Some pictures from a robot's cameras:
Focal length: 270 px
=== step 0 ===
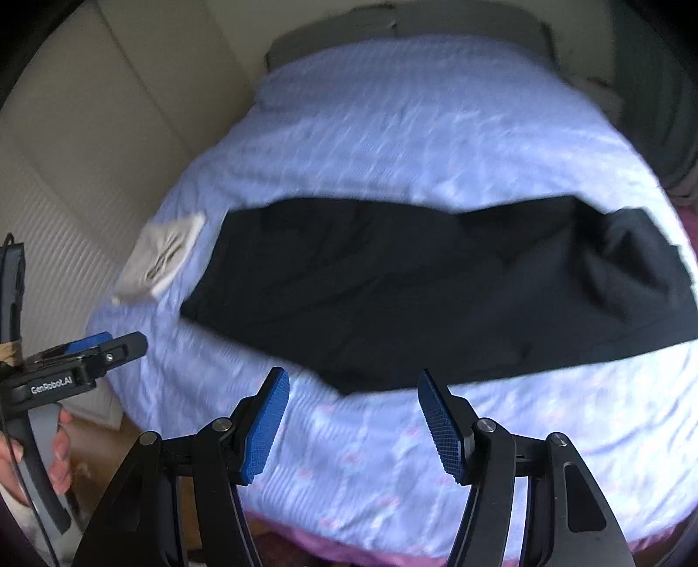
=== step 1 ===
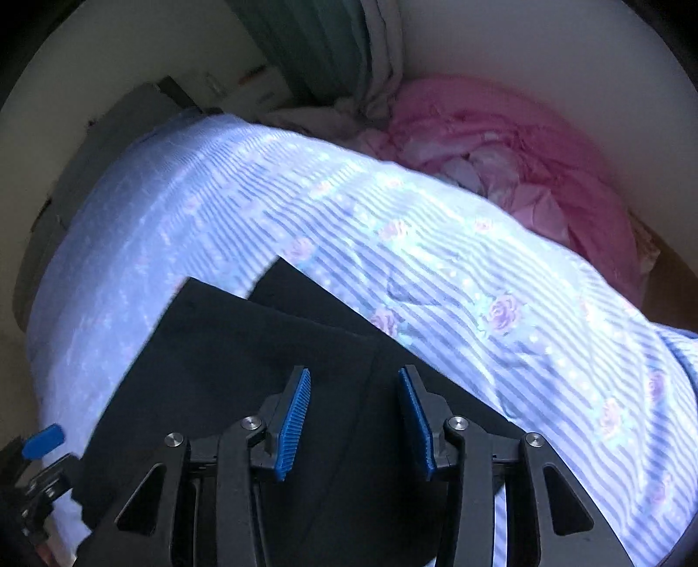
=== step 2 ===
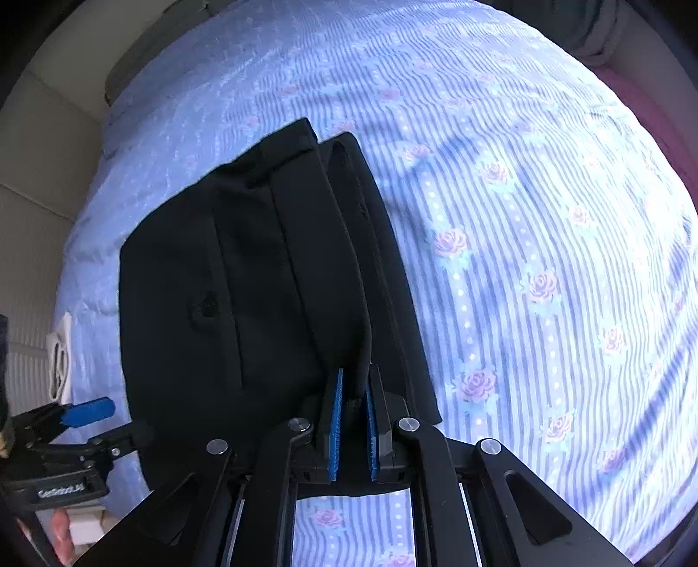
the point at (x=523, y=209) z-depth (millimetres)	144
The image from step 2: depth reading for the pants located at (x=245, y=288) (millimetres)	177
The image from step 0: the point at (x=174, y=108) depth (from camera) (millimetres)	1172
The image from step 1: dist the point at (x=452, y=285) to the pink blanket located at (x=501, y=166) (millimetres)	587
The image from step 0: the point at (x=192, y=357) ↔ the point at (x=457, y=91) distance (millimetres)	929
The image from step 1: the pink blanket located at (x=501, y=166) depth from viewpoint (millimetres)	525
